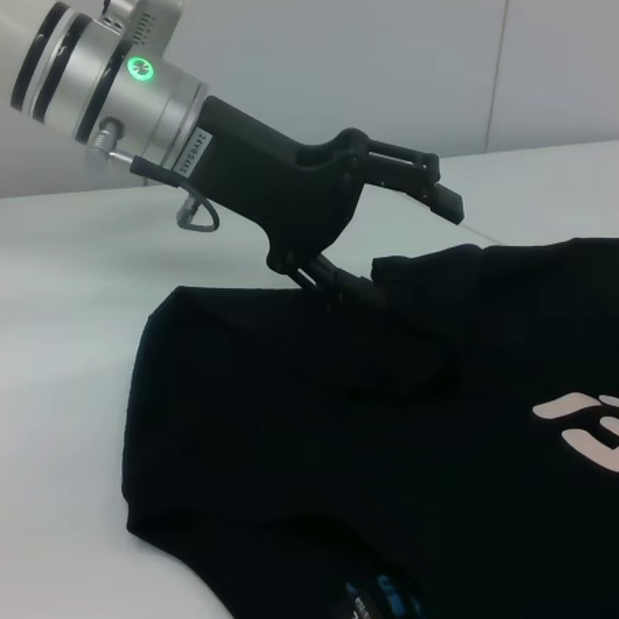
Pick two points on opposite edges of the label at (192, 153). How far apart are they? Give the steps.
True size ≈ 2.7 cm
Endpoints: (180, 174), (206, 131)
Apparent size = sqrt((206 - 180)^2 + (174 - 131)^2) = 50 px
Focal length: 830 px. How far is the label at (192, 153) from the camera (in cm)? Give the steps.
Distance = focal length * true size / apparent size = 830 * 2.7 / 50 = 44.8 cm
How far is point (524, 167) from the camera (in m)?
0.837
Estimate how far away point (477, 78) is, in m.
0.881
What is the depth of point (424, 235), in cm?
64.3
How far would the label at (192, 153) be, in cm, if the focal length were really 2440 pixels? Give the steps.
Distance = focal length * true size / apparent size = 2440 * 2.7 / 50 = 131.8 cm
